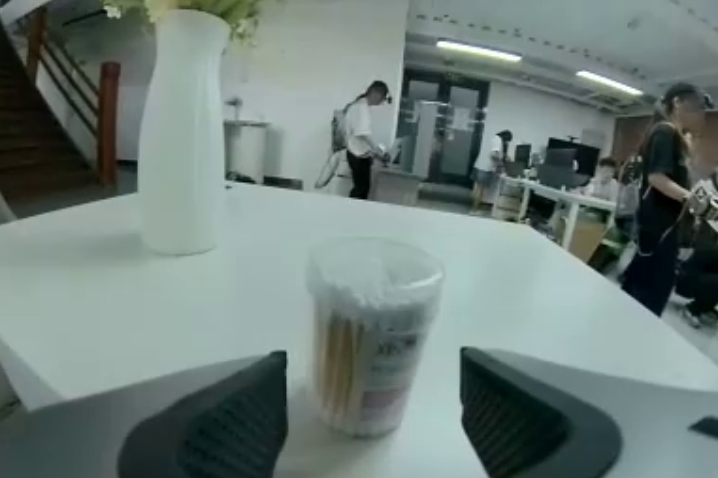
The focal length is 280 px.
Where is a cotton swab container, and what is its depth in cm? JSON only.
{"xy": [375, 335], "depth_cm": 9.3}
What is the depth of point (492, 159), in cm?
445.1
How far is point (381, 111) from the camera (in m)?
3.265
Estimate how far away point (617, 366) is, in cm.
15.9
